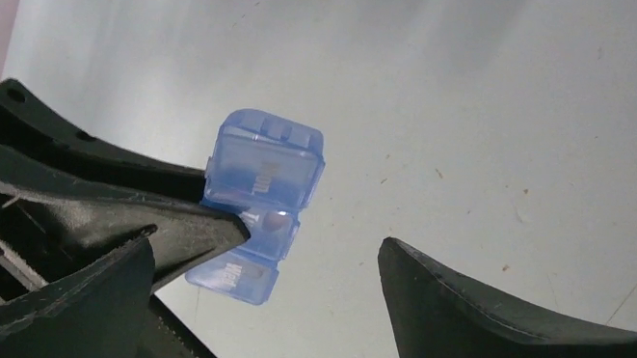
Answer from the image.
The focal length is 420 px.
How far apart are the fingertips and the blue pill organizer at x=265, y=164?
3.0 cm
